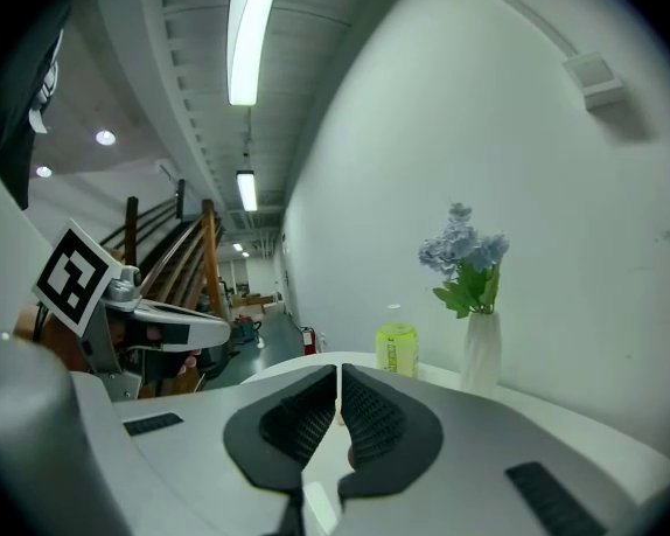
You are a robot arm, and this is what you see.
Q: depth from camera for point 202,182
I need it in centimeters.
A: 201.8 centimeters
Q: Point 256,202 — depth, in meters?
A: 2.624 meters
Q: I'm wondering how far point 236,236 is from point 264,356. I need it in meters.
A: 2.938 meters
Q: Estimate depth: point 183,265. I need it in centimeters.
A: 159.8 centimeters
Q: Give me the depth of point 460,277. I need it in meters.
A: 0.225 meters
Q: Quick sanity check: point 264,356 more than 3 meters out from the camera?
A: no
